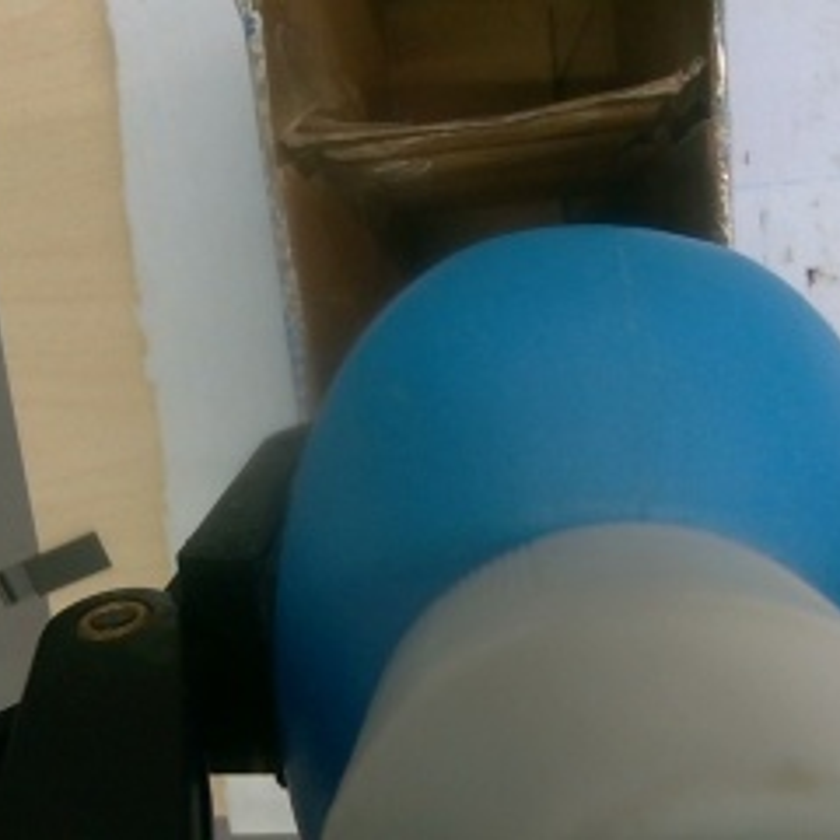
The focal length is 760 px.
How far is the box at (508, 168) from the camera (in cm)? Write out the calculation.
True span ≈ 10.3 cm
Edge pixels: (273, 204), (723, 136)
Span in pixels = √((723 - 273)² + (204 - 136)²) = 455 px
Depth = focal length · true span / span in pixels = 760 · 10.3 / 455 = 17.2 cm
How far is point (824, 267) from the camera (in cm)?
32.9
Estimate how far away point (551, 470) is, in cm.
7.7
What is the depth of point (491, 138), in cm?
19.7
